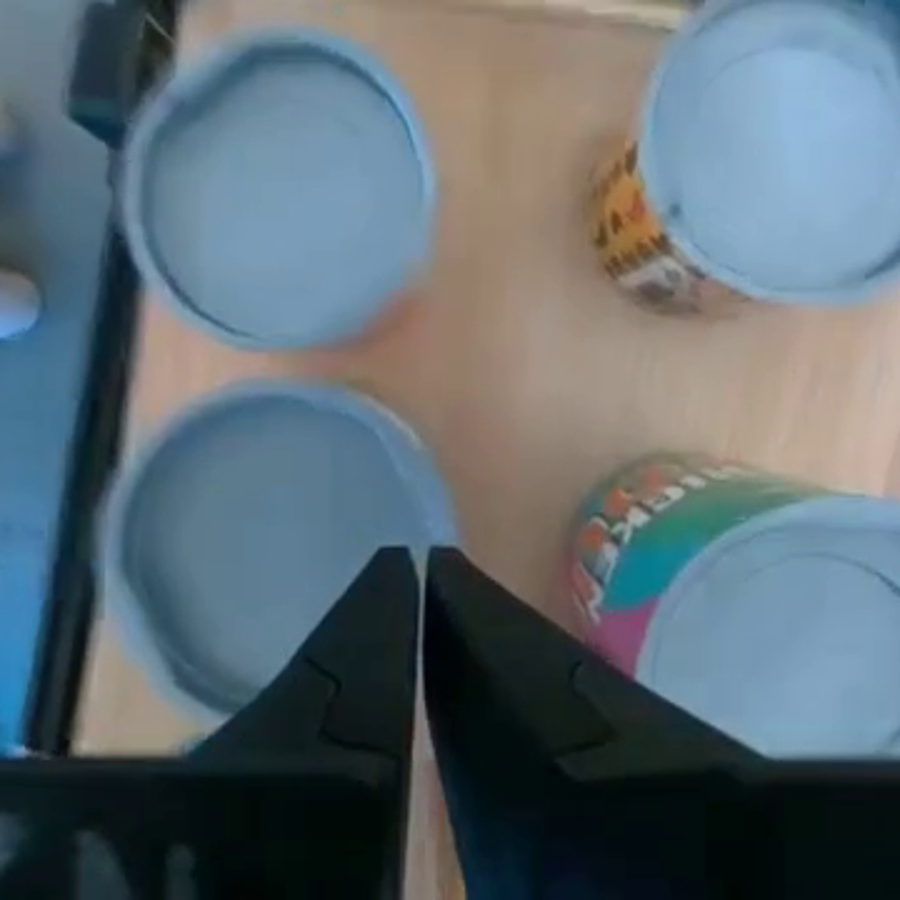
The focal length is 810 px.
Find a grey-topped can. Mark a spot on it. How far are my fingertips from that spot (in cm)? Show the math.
Where the fingertips would meet: pixel (419, 585), depth: about 10.9 cm
Grey-topped can: pixel (276, 196), depth: about 16.7 cm
Forward = object depth - fingertip depth = 16.7 - 10.9 = 5.8 cm
Right of the fingertips: about -2.4 cm
Down from the fingertips: about -7.0 cm
Straight-line distance = sqrt(forward^2 + right^2 + down^2) = sqrt(5.8^2 + (-2.4)^2 + (-7.0)^2) = 9.4 cm
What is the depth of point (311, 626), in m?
0.152
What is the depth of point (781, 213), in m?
0.157
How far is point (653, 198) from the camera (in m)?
0.156
